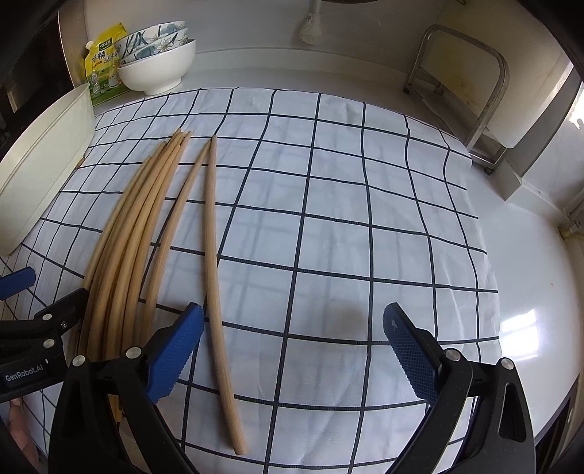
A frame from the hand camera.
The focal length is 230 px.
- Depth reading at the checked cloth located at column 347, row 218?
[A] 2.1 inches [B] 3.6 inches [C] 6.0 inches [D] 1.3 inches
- [C] 6.0 inches
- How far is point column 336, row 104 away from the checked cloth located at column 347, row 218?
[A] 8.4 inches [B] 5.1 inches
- [B] 5.1 inches
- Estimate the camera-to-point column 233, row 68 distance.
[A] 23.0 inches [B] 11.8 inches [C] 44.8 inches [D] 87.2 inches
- [B] 11.8 inches
